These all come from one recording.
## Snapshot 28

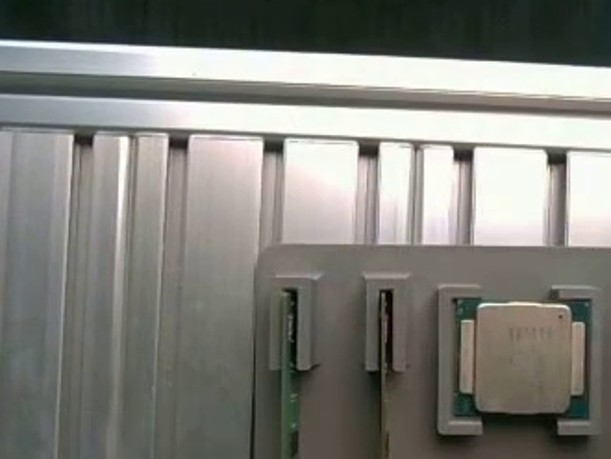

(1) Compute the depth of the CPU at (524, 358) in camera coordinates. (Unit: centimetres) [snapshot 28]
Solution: roughly 27.3 cm
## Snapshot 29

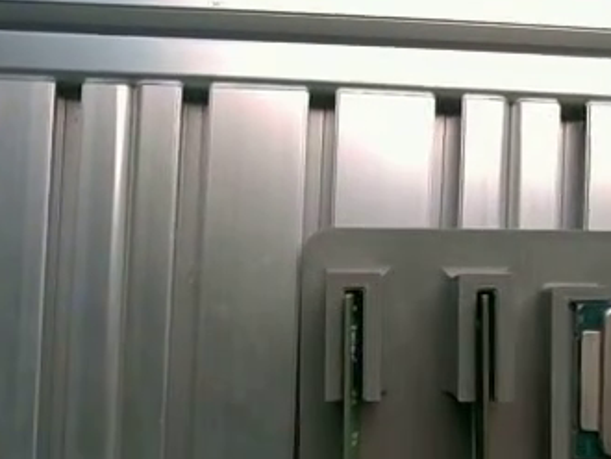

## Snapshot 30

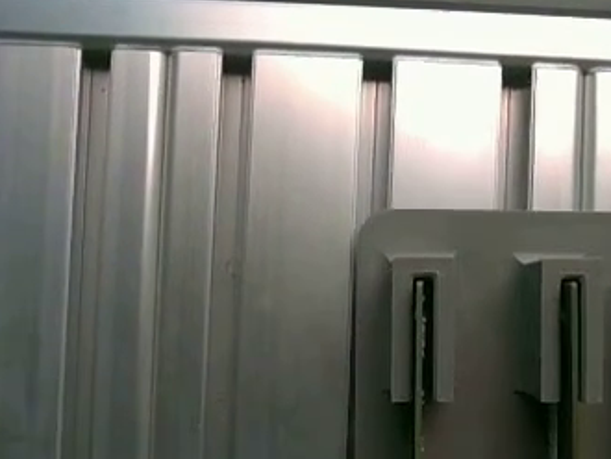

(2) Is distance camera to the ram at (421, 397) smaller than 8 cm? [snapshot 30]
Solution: no
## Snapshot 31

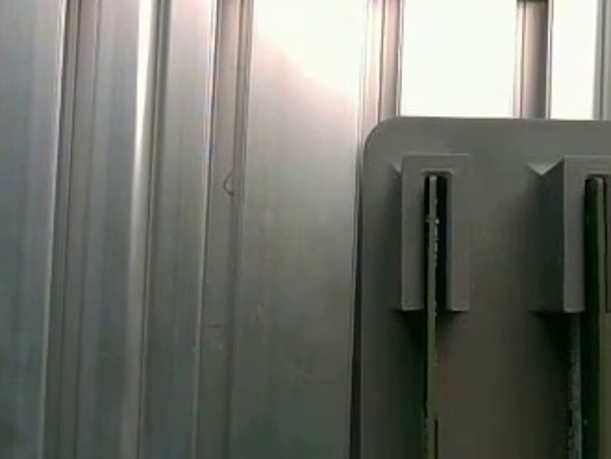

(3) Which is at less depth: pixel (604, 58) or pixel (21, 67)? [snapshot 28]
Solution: pixel (21, 67)
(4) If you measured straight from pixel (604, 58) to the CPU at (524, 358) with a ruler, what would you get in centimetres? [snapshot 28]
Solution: roughly 102.8 cm
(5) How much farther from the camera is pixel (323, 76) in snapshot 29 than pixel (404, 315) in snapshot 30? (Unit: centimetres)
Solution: 6.1 cm
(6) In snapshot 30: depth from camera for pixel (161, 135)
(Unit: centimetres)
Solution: roughly 21.6 cm
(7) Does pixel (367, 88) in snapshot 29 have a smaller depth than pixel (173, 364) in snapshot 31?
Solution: no
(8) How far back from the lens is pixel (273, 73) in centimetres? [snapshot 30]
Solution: roughly 21.4 cm
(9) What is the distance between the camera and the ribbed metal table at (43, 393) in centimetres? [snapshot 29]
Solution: roughly 23.2 cm
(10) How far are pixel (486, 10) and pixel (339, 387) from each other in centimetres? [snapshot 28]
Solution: roughly 102.3 cm
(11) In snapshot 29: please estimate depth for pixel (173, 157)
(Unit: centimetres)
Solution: roughly 23.8 cm
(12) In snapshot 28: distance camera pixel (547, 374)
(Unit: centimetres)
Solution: roughly 27.2 cm
